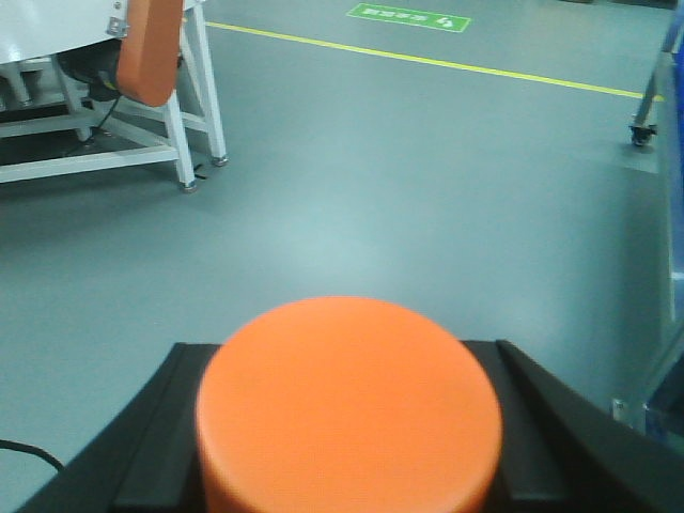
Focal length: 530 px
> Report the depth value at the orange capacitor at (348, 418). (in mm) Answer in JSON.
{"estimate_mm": 75}
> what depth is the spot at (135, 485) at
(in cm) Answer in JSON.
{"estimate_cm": 7.6}
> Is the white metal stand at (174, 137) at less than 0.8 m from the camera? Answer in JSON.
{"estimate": false}
